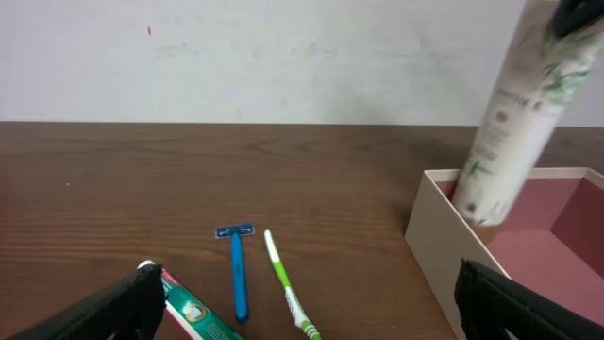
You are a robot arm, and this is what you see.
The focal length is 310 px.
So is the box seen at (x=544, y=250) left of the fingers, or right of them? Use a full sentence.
With the gripper as reference, the box seen at (x=544, y=250) sits to the right.

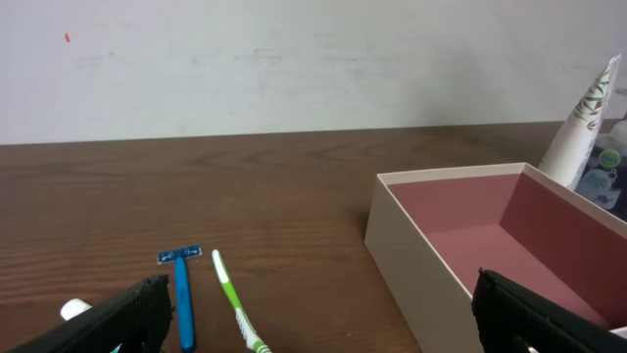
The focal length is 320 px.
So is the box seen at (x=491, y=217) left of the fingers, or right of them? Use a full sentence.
With the gripper as reference, the box seen at (x=491, y=217) sits to the right.

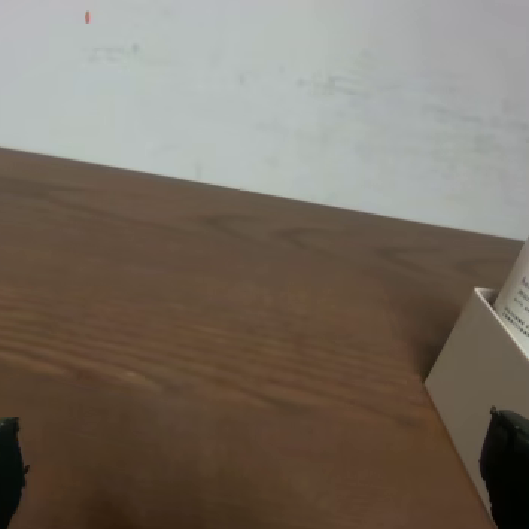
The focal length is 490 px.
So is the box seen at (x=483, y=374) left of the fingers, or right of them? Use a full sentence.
With the gripper as reference, the box seen at (x=483, y=374) sits to the right.

